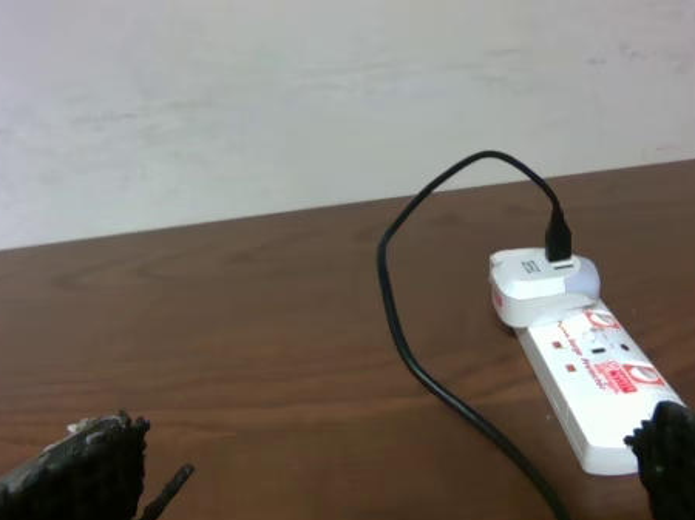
The lateral shift required before the jaws line up with the white adapter at pixel (606, 386) is 0.130 metres right.
Measured from the camera, the white adapter at pixel (606, 386) is 0.290 metres away.
